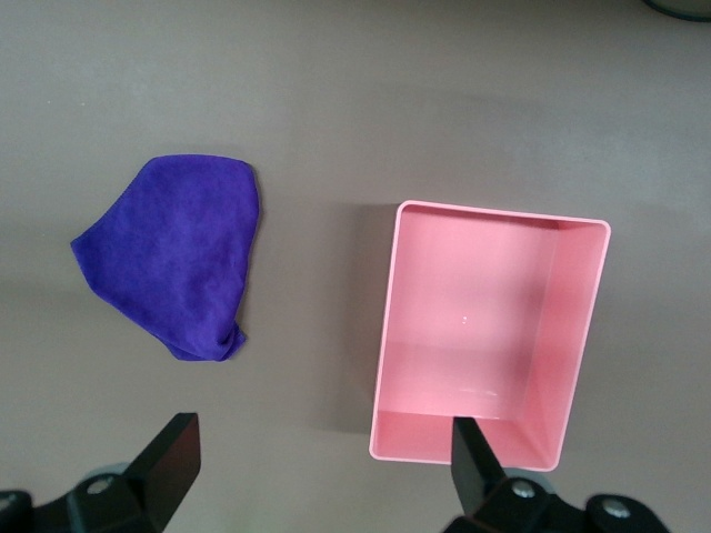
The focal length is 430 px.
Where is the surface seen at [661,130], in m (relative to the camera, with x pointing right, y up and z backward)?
(0.390, 0.177, -0.547)

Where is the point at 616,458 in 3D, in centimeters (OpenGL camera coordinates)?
(39.3, -29.0, -64.9)

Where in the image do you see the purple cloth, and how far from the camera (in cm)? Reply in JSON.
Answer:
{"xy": [179, 268], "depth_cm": 57.1}

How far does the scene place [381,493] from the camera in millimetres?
656

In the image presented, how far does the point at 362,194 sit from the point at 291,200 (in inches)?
3.64

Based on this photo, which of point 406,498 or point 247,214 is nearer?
point 247,214

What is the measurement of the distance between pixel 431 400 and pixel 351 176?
1.104 feet

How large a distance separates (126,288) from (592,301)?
58.8cm

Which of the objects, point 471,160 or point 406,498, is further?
point 406,498

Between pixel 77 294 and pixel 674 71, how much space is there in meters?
0.830

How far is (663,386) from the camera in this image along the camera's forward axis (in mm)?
625

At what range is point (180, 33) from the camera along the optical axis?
0.514m

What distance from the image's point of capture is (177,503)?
13.3cm

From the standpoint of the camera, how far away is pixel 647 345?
0.610 m

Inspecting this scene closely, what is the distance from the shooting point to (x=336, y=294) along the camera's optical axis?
587mm

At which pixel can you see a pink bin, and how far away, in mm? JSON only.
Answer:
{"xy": [488, 333], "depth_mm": 599}

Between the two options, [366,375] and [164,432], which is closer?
[164,432]

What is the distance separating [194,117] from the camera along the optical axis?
1.755ft

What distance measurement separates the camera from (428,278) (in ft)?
1.906
